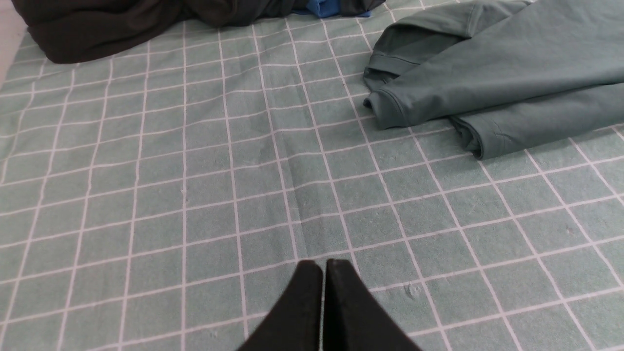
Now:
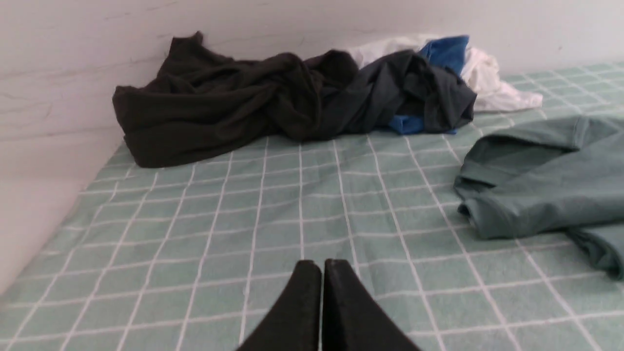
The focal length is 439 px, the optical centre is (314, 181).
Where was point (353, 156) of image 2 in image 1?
[273, 45]
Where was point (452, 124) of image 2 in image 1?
[366, 6]
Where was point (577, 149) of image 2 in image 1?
[469, 37]
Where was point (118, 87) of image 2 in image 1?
out of view
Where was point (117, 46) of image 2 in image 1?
out of view
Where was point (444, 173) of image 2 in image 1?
[356, 62]
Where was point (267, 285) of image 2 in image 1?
[201, 183]
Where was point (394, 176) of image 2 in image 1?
[311, 67]
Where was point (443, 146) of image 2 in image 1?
[357, 31]
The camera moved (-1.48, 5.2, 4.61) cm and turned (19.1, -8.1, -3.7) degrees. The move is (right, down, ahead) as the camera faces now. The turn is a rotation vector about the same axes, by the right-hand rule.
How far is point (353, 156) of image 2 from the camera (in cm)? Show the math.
Same point in image 1: (273, 45)
Lens distortion: small
Corrected for the turn = (273, 45) rotated by (-19.1, 8.1, 3.7) degrees = (340, 195)
Disparity in y = 195 - 156 = 39 px
Pixels from centre = 195 - 181 = 14 px
Depth = (focal length × move down - pixels from centre × move ahead) / disparity = (439 × 5.2 - 14 × 4.61) / 39 = (2282.8 - 64.54) / 39 = 2218.26 / 39 = 56.9 cm
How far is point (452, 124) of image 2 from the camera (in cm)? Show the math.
Same point in image 1: (366, 6)
Lens distortion: small
Corrected for the turn = (366, 6) rotated by (-19.1, 8.1, 3.7) degrees = (431, 164)
Disparity in y = 164 - 124 = 40 px
Pixels from centre = 164 - 181 = -17 px
Depth = (focal length × move down - pixels from centre × move ahead) / disparity = (439 × 5.2 - (-17) × 4.61) / 40 = (2282.8 - (-78.37)) / 40 = 2361.17 / 40 = 59.0 cm
